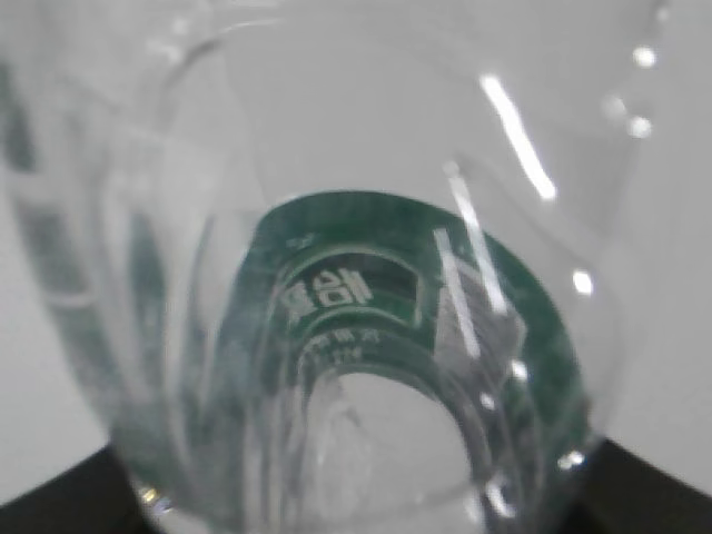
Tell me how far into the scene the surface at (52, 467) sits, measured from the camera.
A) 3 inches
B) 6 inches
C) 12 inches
C

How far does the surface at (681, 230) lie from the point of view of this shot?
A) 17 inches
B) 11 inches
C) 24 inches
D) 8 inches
B

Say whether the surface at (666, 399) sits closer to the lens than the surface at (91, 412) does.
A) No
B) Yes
B

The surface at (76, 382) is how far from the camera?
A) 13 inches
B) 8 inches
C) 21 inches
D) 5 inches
A

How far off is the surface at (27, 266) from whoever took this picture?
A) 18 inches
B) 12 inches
B

